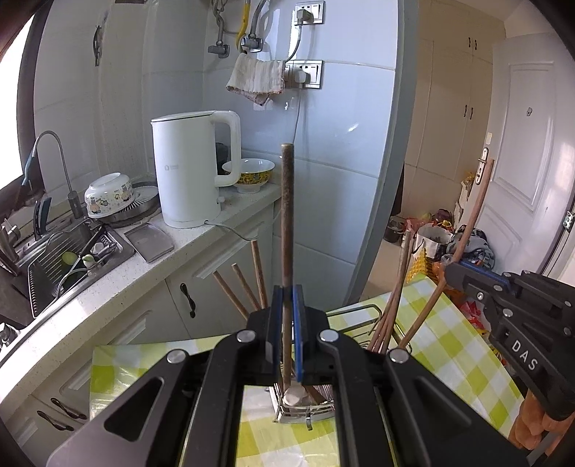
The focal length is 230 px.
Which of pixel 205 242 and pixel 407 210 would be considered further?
pixel 407 210

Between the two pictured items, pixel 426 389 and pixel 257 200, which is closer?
pixel 426 389

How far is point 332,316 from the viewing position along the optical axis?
42.4 cm

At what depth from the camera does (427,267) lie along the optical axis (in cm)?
129.5

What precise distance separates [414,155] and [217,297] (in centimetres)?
222.3

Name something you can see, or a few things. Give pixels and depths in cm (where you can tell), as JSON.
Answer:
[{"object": "white kettle", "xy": [190, 169], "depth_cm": 42.2}, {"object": "sink", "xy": [66, 260]}, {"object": "upturned bowl", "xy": [108, 192], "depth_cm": 41.1}, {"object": "kitchen counter", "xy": [201, 234], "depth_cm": 46.4}, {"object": "yellow-patterned bowl", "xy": [250, 174], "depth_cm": 58.0}, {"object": "metal wire holder", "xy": [318, 413]}]

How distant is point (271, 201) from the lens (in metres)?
0.700

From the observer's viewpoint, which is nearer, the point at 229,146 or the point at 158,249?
the point at 158,249

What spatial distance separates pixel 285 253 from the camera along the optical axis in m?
0.115

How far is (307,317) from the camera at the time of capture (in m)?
0.094

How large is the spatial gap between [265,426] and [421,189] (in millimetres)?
2438

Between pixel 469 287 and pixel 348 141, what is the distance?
0.535 m

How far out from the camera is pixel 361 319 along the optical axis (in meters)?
0.417

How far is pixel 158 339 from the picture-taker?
0.446m

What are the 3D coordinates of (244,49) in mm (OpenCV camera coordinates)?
(-141, -602, 543)

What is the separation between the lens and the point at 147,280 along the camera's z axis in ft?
1.169

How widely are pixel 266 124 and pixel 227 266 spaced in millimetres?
453

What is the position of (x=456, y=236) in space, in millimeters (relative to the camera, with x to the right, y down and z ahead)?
(1128, 11, 1195)
